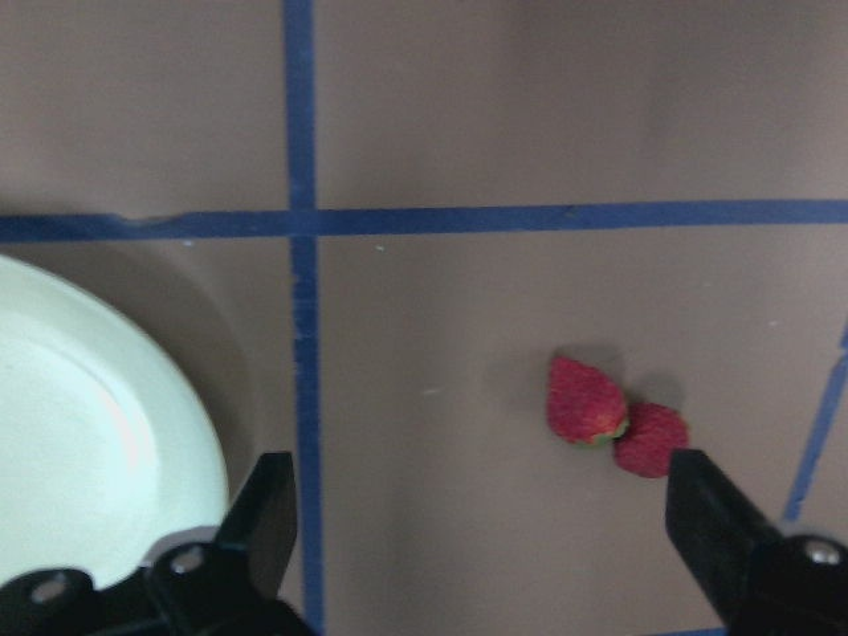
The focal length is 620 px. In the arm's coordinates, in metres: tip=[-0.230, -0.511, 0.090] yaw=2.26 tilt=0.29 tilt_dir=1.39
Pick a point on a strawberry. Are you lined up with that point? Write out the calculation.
Strawberry: at (587, 410)
Where the gripper would land: (423, 318)
Gap right in the image ≈ 0.062 m
Gap up in the image ≈ -0.037 m
Image right, in the arm's axes = (cos(yaw), sin(yaw)) = (cos(2.26), sin(2.26)) = (-0.636, 0.772)
Image up, in the arm's axes = (-sin(yaw), cos(yaw)) = (-0.772, -0.636)
Move = gap right * image right + gap up * image up = 0.062 * (-0.636, 0.772) + (-0.037) * (-0.772, -0.636) = (-0.011, 0.071) m
New position = tip + move = (-0.230, -0.511) + (-0.011, 0.071) = (-0.241, -0.440) m
Distance to move = sqrt((-0.011)^2 + 0.071^2) = 0.072 m
Lined up (within 0.02 m)? 0.072 >= 0.02, so no
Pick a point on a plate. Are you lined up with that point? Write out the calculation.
Plate: at (113, 463)
Where the gripper would land: (423, 318)
Gap right in the image ≈ -0.120 m
Gap up in the image ≈ -0.041 m
Image right, in the arm's axes = (cos(yaw), sin(yaw)) = (cos(2.26), sin(2.26)) = (-0.636, 0.772)
Image up, in the arm's axes = (-sin(yaw), cos(yaw)) = (-0.772, -0.636)
Move = gap right * image right + gap up * image up = -0.120 * (-0.636, 0.772) + (-0.041) * (-0.772, -0.636) = (0.108, -0.067) m
New position = tip + move = (-0.230, -0.511) + (0.108, -0.067) = (-0.122, -0.578) m
Distance to move = sqrt(0.108^2 + (-0.067)^2) = 0.127 m
Lined up (within 0.02 m)? 0.127 >= 0.02, so no
